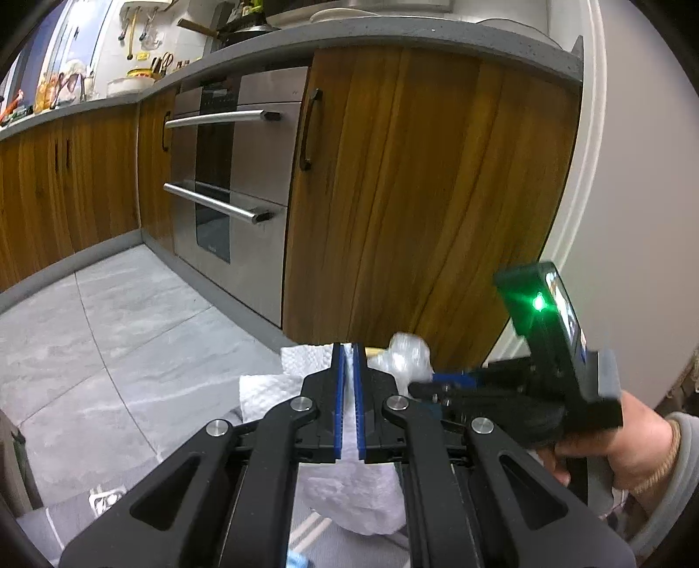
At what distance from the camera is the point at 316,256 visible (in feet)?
1.698

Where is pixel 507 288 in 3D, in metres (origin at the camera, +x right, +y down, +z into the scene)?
(0.084, 0.000, 0.122)

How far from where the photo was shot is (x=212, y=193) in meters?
0.626

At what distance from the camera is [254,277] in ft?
2.138

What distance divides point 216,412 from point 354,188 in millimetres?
573

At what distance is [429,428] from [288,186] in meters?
0.501

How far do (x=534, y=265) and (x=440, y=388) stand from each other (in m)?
0.126

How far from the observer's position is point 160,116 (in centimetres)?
66.8

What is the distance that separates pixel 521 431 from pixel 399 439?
89 mm

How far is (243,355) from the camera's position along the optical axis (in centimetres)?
71.1

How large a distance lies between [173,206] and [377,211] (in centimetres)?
78.3

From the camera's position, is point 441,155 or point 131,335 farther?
point 131,335

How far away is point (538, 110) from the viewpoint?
226 millimetres

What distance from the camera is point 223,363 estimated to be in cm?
67.1

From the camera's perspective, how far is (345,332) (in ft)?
1.813

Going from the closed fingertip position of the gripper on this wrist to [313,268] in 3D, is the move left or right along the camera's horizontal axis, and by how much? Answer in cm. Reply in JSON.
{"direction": "left", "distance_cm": 6.5}

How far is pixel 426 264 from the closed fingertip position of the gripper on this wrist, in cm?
31.1

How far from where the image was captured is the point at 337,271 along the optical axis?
50.4 centimetres

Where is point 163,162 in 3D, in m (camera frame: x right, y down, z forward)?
(-0.673, -0.458, 0.742)

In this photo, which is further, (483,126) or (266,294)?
(266,294)

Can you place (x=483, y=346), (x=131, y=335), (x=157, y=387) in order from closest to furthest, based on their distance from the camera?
(x=483, y=346)
(x=157, y=387)
(x=131, y=335)

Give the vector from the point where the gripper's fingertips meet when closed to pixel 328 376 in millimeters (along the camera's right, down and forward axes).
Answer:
(-7, 1, -28)

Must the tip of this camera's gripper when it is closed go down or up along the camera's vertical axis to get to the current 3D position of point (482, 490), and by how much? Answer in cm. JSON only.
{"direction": "down", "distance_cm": 1.7}

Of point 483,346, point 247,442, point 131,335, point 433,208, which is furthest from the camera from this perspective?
point 131,335

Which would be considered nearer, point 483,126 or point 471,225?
point 483,126

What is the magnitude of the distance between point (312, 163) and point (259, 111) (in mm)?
149

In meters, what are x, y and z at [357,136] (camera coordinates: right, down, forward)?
(0.018, -0.241, 0.381)
